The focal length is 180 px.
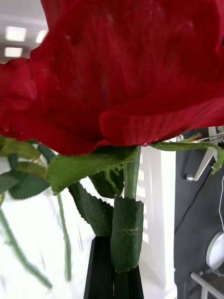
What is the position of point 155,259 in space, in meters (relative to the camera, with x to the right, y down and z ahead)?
(0.066, 0.158, 0.264)

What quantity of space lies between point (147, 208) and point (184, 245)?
72.97 inches

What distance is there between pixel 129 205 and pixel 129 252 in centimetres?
2.0

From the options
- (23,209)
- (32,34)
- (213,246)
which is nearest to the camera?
(32,34)

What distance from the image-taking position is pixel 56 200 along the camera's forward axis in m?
0.259

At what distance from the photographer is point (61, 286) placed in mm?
275

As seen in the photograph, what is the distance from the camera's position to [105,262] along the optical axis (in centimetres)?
8.2

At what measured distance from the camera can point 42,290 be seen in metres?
0.265

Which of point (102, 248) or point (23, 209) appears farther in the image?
point (23, 209)

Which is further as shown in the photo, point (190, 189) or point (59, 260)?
point (190, 189)

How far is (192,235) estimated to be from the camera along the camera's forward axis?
1.813 metres

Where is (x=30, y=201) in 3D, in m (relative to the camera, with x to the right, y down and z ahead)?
(-0.104, 0.068, 0.240)

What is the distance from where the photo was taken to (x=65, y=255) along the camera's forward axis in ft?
0.909

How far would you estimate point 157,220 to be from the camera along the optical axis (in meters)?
0.243

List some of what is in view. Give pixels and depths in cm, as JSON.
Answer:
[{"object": "thin green stem", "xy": [131, 179], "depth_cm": 8.5}]

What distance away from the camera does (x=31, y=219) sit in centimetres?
24.3

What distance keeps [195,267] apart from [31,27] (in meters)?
2.390

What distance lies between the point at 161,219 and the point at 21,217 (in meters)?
0.181
